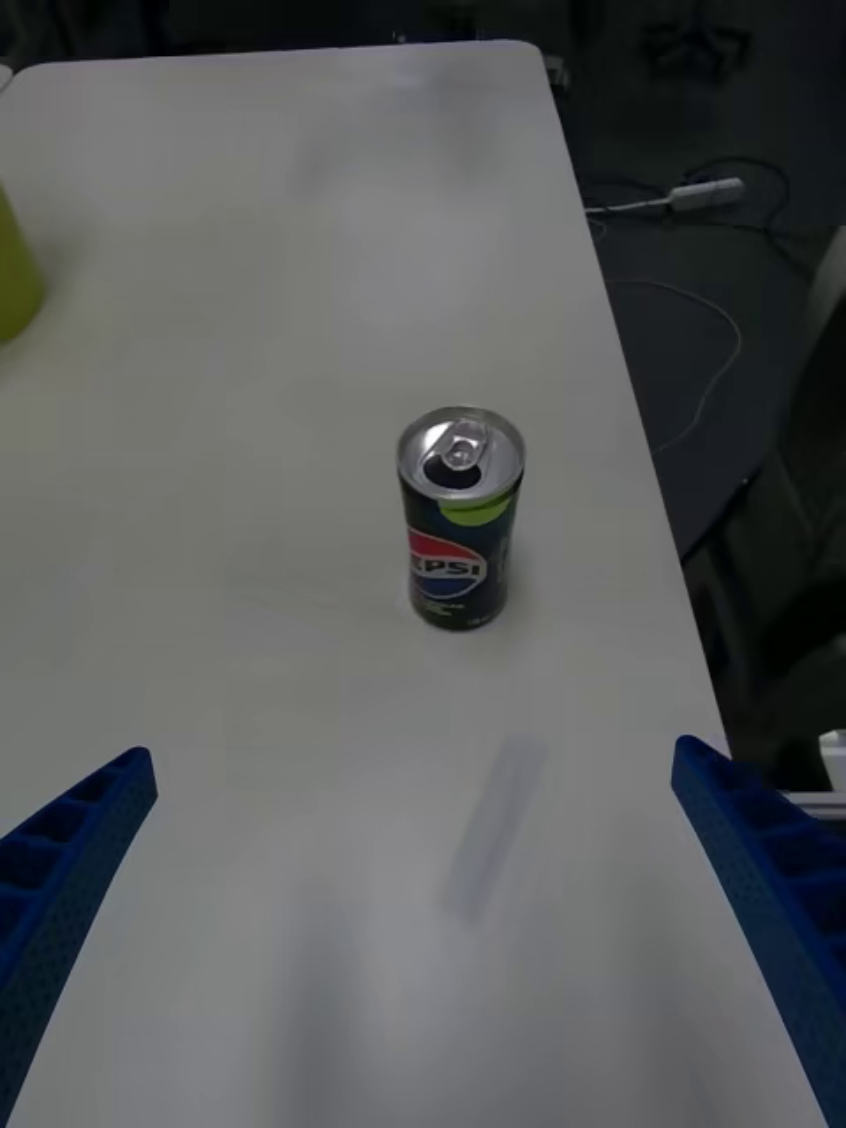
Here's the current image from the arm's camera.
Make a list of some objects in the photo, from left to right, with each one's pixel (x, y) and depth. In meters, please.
1. black pepsi can: [460, 469], 0.274 m
2. black office chair: [693, 46], 2.609 m
3. white power strip: [721, 191], 2.027 m

